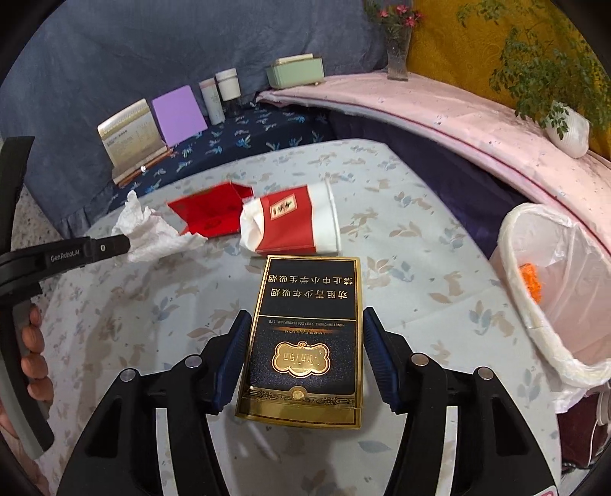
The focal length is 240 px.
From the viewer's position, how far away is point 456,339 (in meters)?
0.137

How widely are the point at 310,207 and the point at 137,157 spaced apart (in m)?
0.753

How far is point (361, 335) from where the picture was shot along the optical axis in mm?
102

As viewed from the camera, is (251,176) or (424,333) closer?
(424,333)

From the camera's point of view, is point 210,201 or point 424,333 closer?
point 424,333

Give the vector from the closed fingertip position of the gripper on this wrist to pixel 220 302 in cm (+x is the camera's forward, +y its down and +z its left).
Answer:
(6.2, 0.3, 7.5)

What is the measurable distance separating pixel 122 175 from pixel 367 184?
0.718 meters

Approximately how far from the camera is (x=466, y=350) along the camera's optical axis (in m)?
0.130

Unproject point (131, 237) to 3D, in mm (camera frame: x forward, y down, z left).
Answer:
(172, -18, 161)

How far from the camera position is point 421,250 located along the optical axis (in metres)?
0.195

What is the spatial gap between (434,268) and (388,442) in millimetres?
140

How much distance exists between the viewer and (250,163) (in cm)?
36.1

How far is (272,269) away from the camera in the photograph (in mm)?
131

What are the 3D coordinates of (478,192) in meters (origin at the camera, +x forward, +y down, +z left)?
(0.424, -0.147, -0.392)

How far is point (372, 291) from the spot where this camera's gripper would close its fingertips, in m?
0.070

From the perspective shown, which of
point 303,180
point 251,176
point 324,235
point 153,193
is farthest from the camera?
point 153,193

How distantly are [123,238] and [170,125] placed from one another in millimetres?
740

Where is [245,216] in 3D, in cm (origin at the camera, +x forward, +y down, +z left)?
(20.5, -3.6, 5.5)

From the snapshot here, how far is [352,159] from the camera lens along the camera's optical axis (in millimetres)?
324

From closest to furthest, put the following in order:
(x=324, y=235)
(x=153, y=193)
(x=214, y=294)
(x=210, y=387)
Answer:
(x=210, y=387) → (x=324, y=235) → (x=214, y=294) → (x=153, y=193)

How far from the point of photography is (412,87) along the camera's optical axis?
612mm

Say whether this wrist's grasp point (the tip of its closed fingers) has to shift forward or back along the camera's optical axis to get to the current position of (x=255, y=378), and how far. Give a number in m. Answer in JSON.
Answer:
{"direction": "back", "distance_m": 0.035}

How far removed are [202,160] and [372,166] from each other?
16.72 inches

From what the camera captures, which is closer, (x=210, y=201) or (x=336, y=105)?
(x=210, y=201)

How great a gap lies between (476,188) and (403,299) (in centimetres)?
44.3

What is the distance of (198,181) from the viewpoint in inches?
14.19

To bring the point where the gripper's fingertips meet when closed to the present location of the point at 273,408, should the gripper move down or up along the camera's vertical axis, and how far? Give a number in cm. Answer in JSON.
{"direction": "down", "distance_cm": 2.9}
